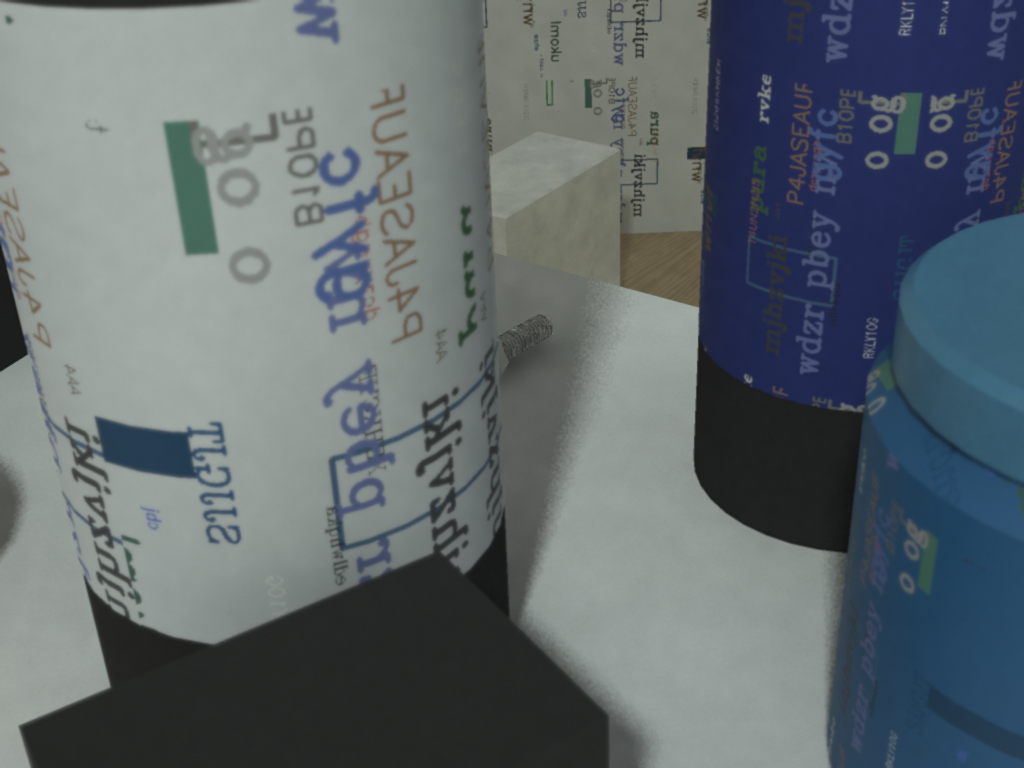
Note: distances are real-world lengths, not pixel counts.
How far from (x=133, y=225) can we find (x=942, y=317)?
0.125m

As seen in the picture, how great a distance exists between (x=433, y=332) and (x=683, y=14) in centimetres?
242.2

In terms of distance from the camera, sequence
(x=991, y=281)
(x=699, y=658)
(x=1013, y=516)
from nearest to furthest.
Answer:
(x=1013, y=516), (x=991, y=281), (x=699, y=658)

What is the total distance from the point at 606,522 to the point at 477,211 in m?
0.127

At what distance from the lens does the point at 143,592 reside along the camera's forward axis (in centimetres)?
24.6

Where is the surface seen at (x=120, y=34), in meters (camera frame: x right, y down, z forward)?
(-0.055, -0.049, 0.190)

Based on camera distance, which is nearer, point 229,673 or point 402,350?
point 229,673

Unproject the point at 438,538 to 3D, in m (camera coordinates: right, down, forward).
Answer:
(-0.014, 0.029, 0.251)

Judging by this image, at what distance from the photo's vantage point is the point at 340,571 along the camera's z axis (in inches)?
9.47

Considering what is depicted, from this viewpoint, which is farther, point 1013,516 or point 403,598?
point 403,598

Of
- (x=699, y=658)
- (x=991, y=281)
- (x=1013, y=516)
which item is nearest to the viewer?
(x=1013, y=516)

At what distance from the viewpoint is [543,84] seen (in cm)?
259.5

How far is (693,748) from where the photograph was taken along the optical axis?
0.900 ft

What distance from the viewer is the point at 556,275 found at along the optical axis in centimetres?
46.5

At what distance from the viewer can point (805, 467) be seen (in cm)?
31.9

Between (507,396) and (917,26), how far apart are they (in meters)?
0.172

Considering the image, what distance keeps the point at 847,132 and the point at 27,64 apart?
0.524 ft

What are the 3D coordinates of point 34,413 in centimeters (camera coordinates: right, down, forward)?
(-14.0, 0.9, 39.7)

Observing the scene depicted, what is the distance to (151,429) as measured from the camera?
0.224 metres

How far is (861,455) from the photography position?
232 mm

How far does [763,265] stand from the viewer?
11.87 inches

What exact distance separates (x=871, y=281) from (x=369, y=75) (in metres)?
0.134

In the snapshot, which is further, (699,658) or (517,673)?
(699,658)
